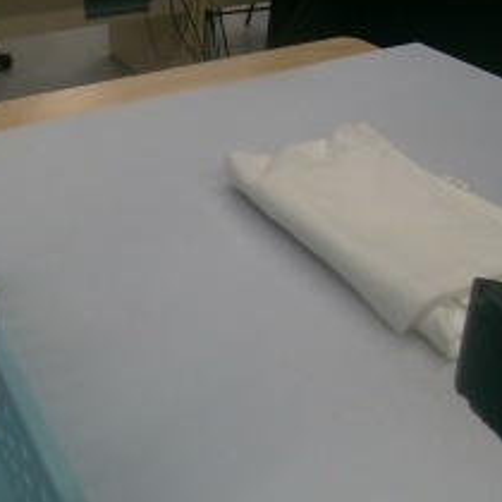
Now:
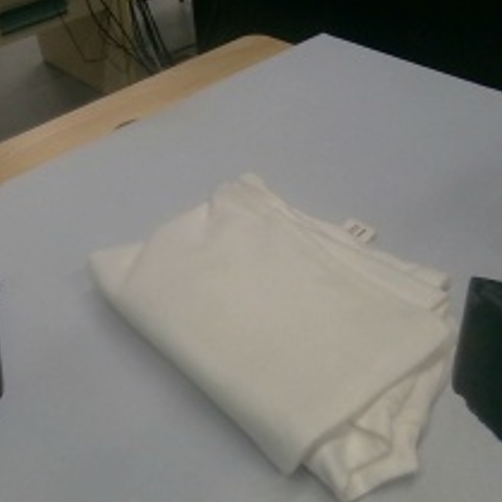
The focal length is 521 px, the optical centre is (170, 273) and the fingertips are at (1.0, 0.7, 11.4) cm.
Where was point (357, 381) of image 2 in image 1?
[465, 270]
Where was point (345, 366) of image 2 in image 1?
[455, 260]
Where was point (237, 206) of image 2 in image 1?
[356, 141]
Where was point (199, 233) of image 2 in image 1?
[322, 154]
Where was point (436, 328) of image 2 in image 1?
out of view
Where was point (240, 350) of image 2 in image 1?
[365, 234]
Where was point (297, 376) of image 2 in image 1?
[414, 258]
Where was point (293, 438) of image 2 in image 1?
[414, 296]
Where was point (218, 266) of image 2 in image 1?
[341, 179]
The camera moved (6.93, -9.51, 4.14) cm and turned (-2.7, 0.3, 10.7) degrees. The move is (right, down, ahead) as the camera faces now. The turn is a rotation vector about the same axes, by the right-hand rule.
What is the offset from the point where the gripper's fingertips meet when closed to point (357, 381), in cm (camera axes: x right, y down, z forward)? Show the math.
Match in image 1: (465, 270)
Lens distortion: small
Corrected for the turn = (465, 270) rotated by (2.7, -0.3, -10.7) degrees = (455, 191)
Shift in y = 191 − 381 = -190 px
Pixels from centre = 191 − 273 = -82 px
Depth = (focal length × move down − pixels from centre × move ahead) ÷ shift = (521 × (-9.51) − (-82) × 4.14) ÷ (-190) = (-4954.71 − (-339.48)) ÷ (-190) = -4615.23 ÷ (-190) = 24.3 cm
Right of the camera = (x − centre x) × depth ÷ focal length = (357 − 170) × 24.3 ÷ 521 = 8.7 cm
Down from the camera = (y − centre y) × depth ÷ focal length = (381 − 273) × 24.3 ÷ 521 = 5.0 cm
From the fingertips = (right, down, depth) − fingertips = (8.7, 5.0, 24.3) − (1.0, 0.7, 11.4) = (7.7, 4.3, 12.9) cm
Between the fingers? no
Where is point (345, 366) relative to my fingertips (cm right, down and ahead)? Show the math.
Match in image 1: (455, 260)
Lens distortion: small
Corrected for the turn = (455, 260) rotated by (2.7, -0.3, -10.7) degrees = (443, 183)
Shift in y = 183 − 366 = -183 px
Pixels from centre = 183 − 273 = -90 px
Depth = (focal length × move down − pixels from centre × move ahead) ÷ shift = (521 × (-9.51) − (-90) × 4.14) ÷ (-183) = (-4954.71 − (-372.6)) ÷ (-183) = -4582.11 ÷ (-183) = 25.0 cm
Right of the camera = (x − centre x) × depth ÷ focal length = (345 − 170) × 25.0 ÷ 521 = 8.4 cm
Down from the camera = (y − centre y) × depth ÷ focal length = (366 − 273) × 25.0 ÷ 521 = 4.5 cm
From the fingertips = (right, down, depth) − fingertips = (8.4, 4.5, 25.0) − (1.0, 0.7, 11.4) = (7.4, 3.8, 13.6) cm
Between the fingers? no
